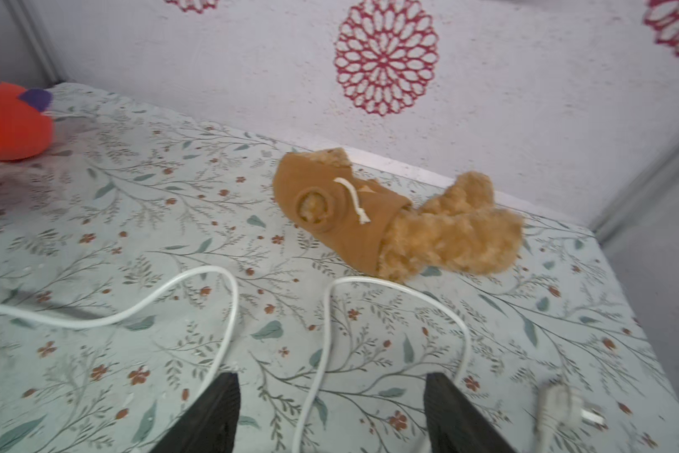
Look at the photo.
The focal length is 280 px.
jaw tip to the white plug seen at 561,405 distance	29.8 centimetres
end effector tip to the brown plush toy seen at 461,234 distance	23.3 centimetres
